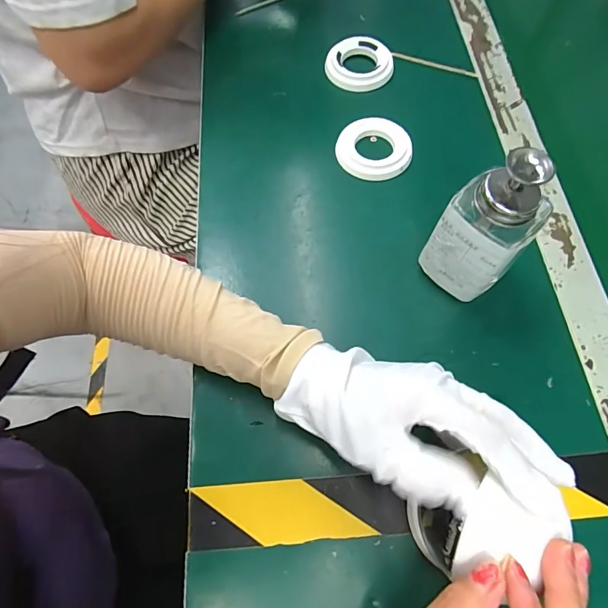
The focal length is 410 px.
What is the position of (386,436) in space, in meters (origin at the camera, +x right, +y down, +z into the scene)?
(0.044, 0.070, 0.216)

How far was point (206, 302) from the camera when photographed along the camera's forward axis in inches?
11.14

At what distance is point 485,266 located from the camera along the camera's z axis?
28.3cm

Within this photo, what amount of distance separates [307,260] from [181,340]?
0.130 meters

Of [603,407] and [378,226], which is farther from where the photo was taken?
[378,226]

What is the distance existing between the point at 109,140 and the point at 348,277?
0.409 meters

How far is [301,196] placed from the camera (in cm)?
38.3

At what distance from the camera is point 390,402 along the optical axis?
0.733 feet

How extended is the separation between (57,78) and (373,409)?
20.08 inches

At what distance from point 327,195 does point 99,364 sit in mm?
969

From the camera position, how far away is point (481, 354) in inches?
12.65

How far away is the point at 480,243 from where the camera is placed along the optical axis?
27.3 cm

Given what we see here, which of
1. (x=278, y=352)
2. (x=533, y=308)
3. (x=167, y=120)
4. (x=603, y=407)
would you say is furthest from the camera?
(x=167, y=120)

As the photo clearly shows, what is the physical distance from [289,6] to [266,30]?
0.048 meters

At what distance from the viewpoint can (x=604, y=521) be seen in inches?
10.64

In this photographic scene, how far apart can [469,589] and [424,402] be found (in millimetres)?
84

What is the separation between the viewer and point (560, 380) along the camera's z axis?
310 millimetres

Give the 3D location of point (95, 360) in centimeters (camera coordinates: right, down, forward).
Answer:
(-56.6, 15.4, 110.7)

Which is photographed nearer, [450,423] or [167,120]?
[450,423]

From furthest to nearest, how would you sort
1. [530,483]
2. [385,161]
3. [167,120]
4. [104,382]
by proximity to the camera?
[104,382]
[167,120]
[385,161]
[530,483]

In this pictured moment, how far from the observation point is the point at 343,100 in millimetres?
446

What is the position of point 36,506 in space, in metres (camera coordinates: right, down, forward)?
(-0.225, 0.170, 0.343)

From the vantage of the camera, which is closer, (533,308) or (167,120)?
(533,308)
